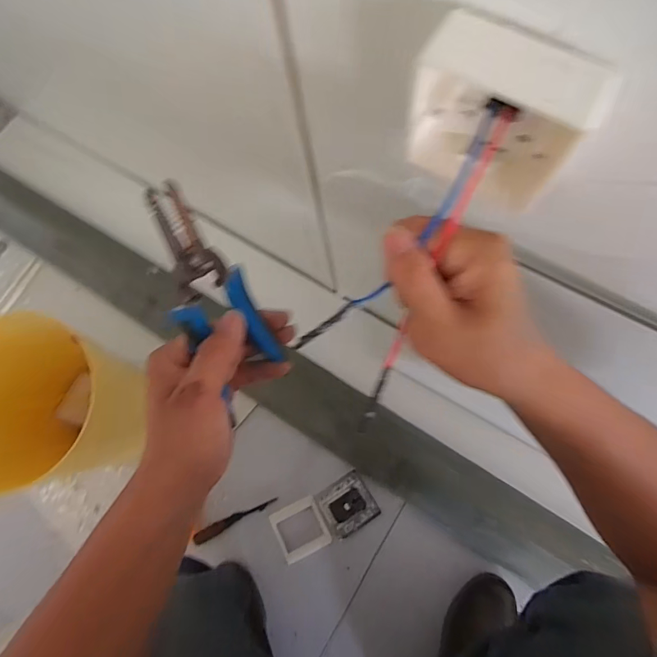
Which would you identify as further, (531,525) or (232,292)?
(531,525)

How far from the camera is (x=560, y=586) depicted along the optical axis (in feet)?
1.300

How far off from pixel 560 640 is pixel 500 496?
0.990 feet

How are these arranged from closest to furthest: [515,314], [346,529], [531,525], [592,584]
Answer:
[515,314] → [592,584] → [531,525] → [346,529]

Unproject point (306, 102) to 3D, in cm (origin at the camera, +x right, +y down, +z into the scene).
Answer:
(-1.8, -18.3, 34.1)

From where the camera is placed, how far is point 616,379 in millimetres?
1174

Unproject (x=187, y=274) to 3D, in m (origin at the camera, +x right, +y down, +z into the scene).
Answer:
(-0.090, -0.034, 0.268)

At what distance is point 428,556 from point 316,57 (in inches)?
27.14

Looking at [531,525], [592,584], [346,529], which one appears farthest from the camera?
[346,529]

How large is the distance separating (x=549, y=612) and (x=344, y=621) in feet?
1.266

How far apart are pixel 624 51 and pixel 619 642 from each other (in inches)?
15.15

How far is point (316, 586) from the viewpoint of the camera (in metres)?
0.670

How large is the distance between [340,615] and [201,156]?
3.296 ft

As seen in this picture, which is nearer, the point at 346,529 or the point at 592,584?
the point at 592,584

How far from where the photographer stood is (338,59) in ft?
0.924

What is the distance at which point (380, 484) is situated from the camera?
70.1 cm

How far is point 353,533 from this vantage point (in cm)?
69.1

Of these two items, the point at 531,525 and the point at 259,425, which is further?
the point at 259,425

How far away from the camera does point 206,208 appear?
3.535 feet

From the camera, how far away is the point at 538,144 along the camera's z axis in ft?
0.792

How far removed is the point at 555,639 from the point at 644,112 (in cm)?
40.1

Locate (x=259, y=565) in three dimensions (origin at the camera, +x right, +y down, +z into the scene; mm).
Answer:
(-111, 380, 676)

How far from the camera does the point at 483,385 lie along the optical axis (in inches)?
9.63
